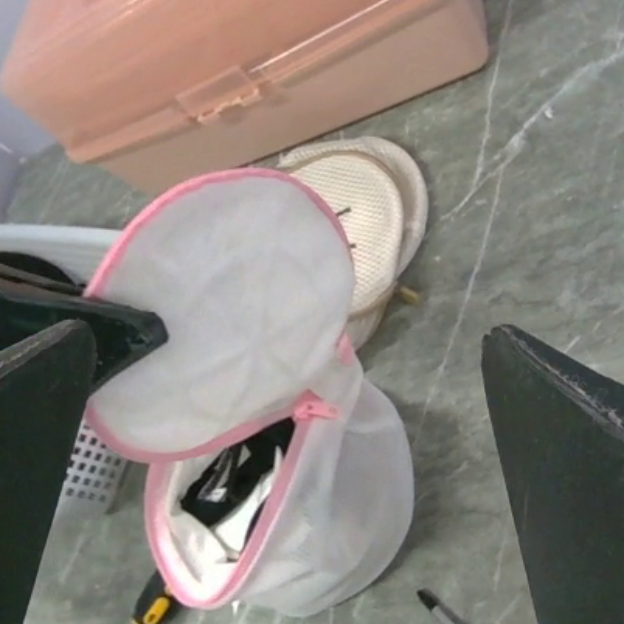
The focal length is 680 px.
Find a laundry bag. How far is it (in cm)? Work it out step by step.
Location: (249, 410)
Opposite edges: (105, 441), (359, 364)
Apparent span = sqrt((359 - 105)**2 + (441 - 364)**2) = 265 px
Physical span ~ 13.7 cm
Depth = focal length * physical span / apparent span = 680 * 13.7 / 265 = 35.2 cm
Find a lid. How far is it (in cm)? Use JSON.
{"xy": [230, 260], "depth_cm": 29.6}
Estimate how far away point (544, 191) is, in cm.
48.4
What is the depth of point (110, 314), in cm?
26.7
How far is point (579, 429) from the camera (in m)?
0.095
